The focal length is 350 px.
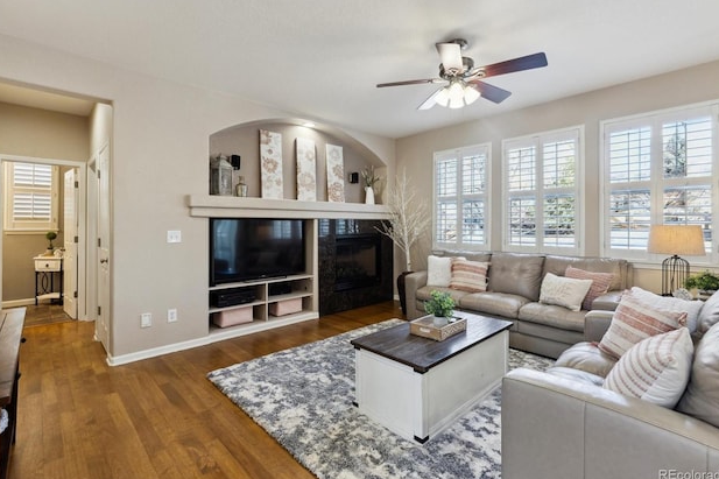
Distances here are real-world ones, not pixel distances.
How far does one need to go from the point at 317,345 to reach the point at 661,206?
3778mm

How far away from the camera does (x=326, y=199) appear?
5.34 meters

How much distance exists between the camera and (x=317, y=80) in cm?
361

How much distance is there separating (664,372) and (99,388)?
11.8 ft

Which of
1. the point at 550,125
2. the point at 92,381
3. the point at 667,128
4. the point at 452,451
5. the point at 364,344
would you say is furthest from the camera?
the point at 550,125

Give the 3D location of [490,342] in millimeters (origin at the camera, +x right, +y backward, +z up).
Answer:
(996, -2658, -781)

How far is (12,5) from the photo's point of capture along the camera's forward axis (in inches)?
92.1

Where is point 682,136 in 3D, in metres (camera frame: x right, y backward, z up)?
(3.15, -3.38, 1.00)

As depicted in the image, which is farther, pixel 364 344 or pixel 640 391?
pixel 364 344

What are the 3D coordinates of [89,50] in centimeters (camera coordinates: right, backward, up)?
(-230, -296, 161)

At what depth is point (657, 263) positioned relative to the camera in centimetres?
352

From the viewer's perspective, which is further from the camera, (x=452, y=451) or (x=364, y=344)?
(x=364, y=344)

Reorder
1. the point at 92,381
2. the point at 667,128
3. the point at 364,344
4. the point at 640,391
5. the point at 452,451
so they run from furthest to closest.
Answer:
the point at 667,128 > the point at 92,381 > the point at 364,344 > the point at 452,451 > the point at 640,391

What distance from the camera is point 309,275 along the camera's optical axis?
4.87 m

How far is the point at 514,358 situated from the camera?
10.9ft

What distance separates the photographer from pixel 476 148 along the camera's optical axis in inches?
195

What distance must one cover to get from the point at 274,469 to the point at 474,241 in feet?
13.0

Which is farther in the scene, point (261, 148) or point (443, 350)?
point (261, 148)

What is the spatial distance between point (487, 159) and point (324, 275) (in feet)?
9.23

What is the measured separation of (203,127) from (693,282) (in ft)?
16.2

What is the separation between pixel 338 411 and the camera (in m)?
2.40

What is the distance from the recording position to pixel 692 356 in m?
1.30

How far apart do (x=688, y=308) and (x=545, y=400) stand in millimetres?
1276
